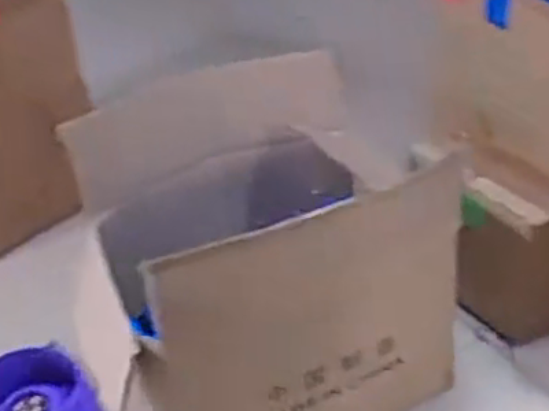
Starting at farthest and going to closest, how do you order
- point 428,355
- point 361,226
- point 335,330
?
1. point 428,355
2. point 335,330
3. point 361,226

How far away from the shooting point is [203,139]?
155.9 centimetres

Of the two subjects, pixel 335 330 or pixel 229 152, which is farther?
pixel 229 152

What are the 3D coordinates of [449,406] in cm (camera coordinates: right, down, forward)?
(31.3, 36.1, 154.4)

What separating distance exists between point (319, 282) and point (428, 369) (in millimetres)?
358

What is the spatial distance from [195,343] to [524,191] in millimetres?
690

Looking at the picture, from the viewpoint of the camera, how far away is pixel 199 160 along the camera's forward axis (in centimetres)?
159.2

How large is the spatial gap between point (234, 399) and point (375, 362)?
0.793 ft

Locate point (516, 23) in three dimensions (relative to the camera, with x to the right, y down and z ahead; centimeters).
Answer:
(40.3, -30.4, 143.3)

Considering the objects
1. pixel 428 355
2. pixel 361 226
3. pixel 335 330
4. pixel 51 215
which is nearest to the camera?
pixel 361 226

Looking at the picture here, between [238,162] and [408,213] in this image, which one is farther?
[238,162]

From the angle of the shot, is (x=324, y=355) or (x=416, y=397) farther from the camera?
(x=416, y=397)

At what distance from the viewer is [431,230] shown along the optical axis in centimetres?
128.6

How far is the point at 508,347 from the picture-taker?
1.653 meters

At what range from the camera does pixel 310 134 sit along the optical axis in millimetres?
1564

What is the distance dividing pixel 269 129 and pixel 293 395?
0.464 metres

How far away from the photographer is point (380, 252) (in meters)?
1.280

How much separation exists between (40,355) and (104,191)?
2.350ft

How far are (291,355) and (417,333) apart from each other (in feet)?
0.754

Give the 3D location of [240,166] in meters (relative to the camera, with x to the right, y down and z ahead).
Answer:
(-0.060, -0.071, 1.610)

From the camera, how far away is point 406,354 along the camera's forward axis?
1459 millimetres

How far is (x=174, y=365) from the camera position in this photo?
1.285m

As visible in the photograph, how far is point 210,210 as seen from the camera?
1662mm
